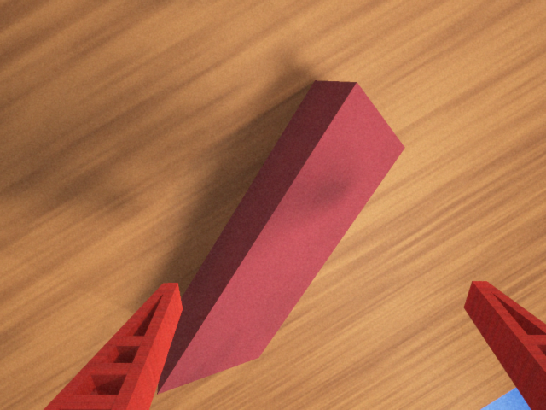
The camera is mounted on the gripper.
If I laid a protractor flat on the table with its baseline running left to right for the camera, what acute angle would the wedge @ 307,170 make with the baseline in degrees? 57
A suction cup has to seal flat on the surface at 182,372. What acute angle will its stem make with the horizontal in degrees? 55
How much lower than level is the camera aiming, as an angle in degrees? 66
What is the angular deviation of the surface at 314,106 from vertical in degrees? 0
